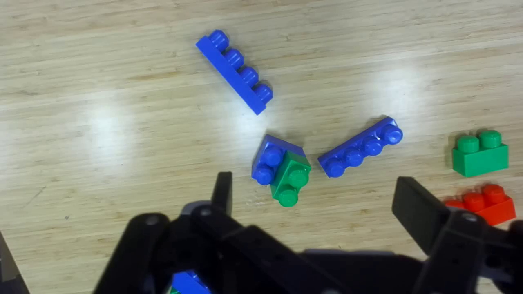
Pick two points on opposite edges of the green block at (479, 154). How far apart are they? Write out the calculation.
Physical size ≈ 6.4 cm
Edge pixels: (475, 135), (484, 173)
Size in pixels = √((484 - 475)² + (173 - 135)²) = 39 px
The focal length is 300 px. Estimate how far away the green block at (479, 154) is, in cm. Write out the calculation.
Distance = focal length · physical size / size in pixels = 300 · 6.4 / 39 = 49.2 cm
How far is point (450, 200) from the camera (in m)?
0.522
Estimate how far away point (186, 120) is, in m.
0.464
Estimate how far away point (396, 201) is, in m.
0.160
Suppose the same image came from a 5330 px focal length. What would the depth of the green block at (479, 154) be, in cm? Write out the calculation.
Distance = focal length · physical size / size in pixels = 5330 · 6.4 / 39 = 874.7 cm
